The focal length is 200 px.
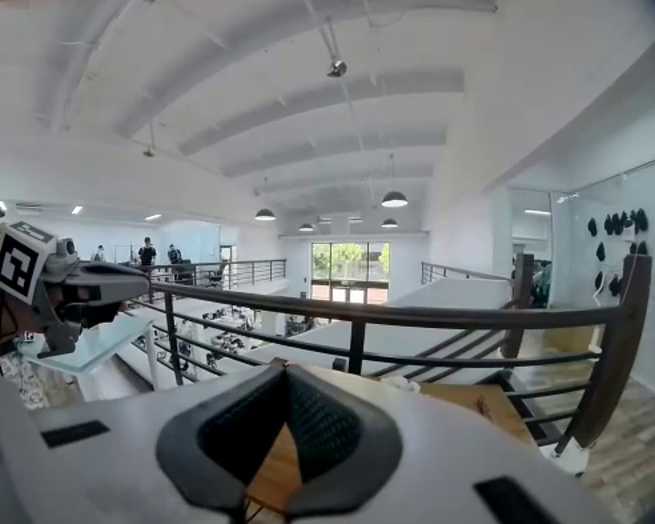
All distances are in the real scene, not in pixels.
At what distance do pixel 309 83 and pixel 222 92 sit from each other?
1.336 metres

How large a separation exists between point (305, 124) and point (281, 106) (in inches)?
26.82

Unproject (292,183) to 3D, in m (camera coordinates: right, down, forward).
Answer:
(-1.000, -2.348, 5.716)

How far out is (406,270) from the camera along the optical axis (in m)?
6.414

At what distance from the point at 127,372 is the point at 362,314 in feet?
8.013

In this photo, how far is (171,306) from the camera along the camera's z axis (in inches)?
48.82

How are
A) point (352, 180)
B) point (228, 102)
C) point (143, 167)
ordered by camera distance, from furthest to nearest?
point (352, 180) > point (143, 167) > point (228, 102)

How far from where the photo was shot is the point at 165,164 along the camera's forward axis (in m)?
3.310

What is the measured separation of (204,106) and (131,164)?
195.8cm

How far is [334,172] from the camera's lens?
5.453m

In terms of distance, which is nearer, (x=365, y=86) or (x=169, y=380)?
(x=169, y=380)

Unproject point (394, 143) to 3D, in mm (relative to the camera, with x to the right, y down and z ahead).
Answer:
(1473, -2457, 3898)

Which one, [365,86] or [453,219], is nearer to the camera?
[365,86]

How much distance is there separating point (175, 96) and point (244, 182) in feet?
12.025

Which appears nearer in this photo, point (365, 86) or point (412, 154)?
point (365, 86)

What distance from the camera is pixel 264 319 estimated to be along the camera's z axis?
8.237m

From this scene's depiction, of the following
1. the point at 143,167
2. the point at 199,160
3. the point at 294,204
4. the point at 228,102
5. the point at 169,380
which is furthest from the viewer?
the point at 294,204

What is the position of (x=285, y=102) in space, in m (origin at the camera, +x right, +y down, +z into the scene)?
(-0.597, -2.660, 2.791)

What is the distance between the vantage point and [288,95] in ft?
8.725

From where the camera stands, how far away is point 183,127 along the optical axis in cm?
283.2

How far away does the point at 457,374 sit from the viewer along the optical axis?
199.5 cm

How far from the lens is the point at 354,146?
4.150 metres

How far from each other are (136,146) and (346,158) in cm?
461.9
